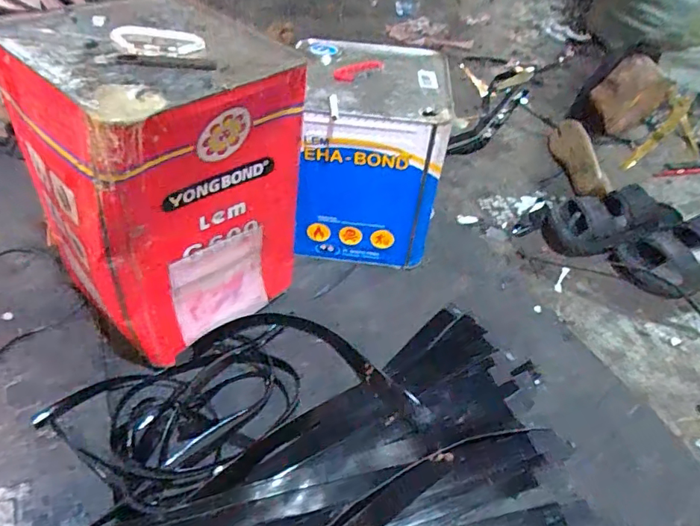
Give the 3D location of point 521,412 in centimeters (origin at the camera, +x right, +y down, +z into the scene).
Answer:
(21.7, 18.9, 60.6)

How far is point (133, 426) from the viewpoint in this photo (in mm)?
564

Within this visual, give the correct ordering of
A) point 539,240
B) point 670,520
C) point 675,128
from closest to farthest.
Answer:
point 670,520 → point 539,240 → point 675,128

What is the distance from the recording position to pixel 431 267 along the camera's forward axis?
76.6 cm

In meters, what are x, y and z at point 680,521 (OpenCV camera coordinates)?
(0.367, 0.287, 0.531)

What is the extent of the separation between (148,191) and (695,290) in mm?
846

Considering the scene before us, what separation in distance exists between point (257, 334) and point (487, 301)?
1.139 ft

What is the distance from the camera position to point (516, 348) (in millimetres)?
676

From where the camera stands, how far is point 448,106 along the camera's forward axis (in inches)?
24.54

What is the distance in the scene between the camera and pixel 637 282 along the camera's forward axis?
792 millimetres

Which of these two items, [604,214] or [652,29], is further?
[652,29]

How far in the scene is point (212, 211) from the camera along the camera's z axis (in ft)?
1.82

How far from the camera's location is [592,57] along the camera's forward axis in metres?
1.38

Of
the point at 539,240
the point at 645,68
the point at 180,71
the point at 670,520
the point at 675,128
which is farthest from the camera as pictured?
the point at 675,128

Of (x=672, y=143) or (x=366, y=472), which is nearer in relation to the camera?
(x=366, y=472)

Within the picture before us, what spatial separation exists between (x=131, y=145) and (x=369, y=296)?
0.41 metres

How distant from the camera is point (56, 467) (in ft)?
1.70

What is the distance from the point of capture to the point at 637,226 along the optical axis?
834mm

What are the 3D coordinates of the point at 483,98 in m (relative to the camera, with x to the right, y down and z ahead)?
(0.343, -0.421, 1.222)

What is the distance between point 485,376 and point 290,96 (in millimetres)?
429

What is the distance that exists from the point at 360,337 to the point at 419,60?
41.5cm

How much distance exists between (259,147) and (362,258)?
0.29 metres

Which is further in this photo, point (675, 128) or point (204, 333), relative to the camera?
point (675, 128)
